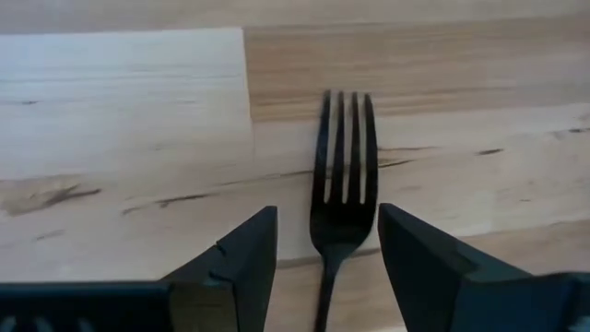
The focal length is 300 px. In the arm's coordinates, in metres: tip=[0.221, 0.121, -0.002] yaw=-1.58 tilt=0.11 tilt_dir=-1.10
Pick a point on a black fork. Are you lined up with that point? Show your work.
Black fork: at (340, 199)
Going straight down, the gripper lands at: (326, 208)
Gap right in the image ~ 0.006 m
Gap up in the image ~ 0.003 m
Image right, in the arm's axes = (cos(yaw), sin(yaw)) = (cos(-1.58), sin(-1.58)) = (-0.009, -1.000)
Image up, in the arm's axes = (-sin(yaw), cos(yaw)) = (1.000, -0.009)
Move = gap right * image right + gap up * image up = 0.006 * (-0.009, -1.000) + 0.003 * (1.000, -0.009) = (0.003, -0.006) m
New position = tip + move = (0.221, 0.121) + (0.003, -0.006) = (0.224, 0.115) m
Length of the move = sqrt(0.003**2 + (-0.006)**2) = 0.007 m
Lined up (within 0.02 m)? 0.007 < 0.02, so yes
